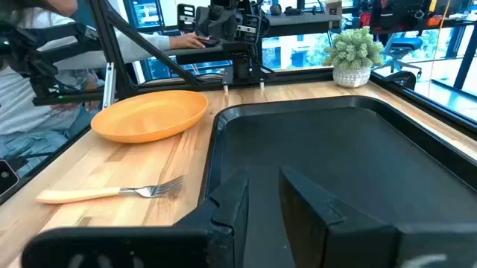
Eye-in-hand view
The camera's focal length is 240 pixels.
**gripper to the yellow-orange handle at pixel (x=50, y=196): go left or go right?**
Left

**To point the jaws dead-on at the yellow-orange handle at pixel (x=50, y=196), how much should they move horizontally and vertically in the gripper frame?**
Left: 28.0 cm, down: 14.3 cm

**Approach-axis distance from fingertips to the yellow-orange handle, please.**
18.5 cm

